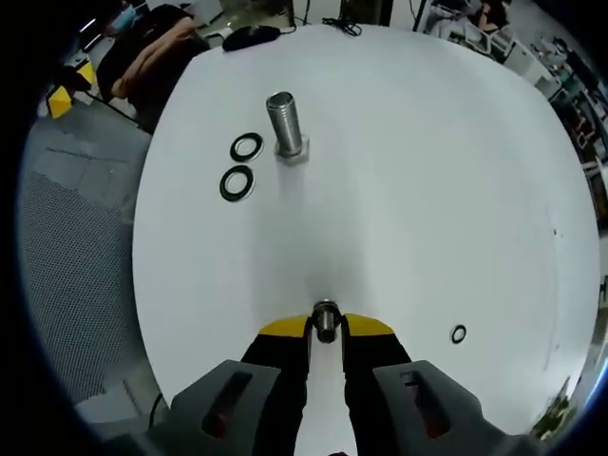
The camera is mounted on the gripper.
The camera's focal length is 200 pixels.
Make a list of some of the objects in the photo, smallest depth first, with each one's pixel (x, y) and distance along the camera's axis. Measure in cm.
- silver metal bolt: [292, 148], 15.6 cm
- black rubber ring: [230, 197], 16.8 cm

